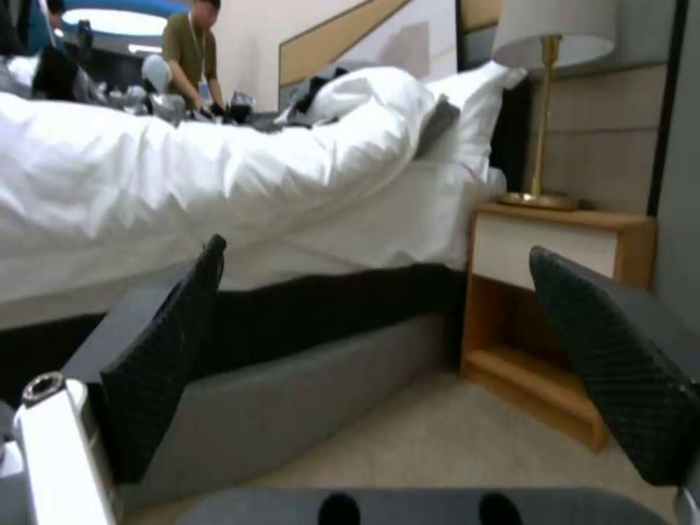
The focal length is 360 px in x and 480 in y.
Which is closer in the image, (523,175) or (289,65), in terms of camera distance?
(523,175)

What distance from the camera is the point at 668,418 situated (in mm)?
72

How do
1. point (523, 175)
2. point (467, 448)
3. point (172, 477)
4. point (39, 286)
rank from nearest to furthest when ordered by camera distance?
1. point (39, 286)
2. point (172, 477)
3. point (467, 448)
4. point (523, 175)

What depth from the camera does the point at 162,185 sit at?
1.700 feet

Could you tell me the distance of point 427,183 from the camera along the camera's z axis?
37.33 inches

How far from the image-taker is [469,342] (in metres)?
1.125

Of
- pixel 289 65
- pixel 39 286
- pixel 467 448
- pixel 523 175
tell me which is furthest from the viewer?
pixel 289 65

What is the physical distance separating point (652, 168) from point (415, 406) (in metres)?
0.806

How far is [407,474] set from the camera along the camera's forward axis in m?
0.747

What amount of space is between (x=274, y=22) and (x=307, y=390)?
219.9 centimetres

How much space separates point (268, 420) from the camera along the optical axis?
0.719 metres

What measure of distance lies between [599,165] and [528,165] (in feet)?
0.682

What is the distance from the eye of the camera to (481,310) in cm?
113.7

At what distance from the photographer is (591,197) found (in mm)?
1067

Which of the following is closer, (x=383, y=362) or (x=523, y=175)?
(x=383, y=362)

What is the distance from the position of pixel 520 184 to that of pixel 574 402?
1.870 ft

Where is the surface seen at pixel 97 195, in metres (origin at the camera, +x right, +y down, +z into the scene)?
(-0.340, -0.068, 0.478)

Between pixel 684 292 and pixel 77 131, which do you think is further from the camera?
pixel 684 292

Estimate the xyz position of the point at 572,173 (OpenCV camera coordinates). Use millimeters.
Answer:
(701, -208, 1101)

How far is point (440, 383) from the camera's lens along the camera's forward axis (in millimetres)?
1087

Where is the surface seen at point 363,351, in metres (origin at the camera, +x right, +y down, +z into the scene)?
(0.036, 0.166, 0.886)

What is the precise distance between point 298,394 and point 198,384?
0.676ft

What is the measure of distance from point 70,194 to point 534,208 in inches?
39.55
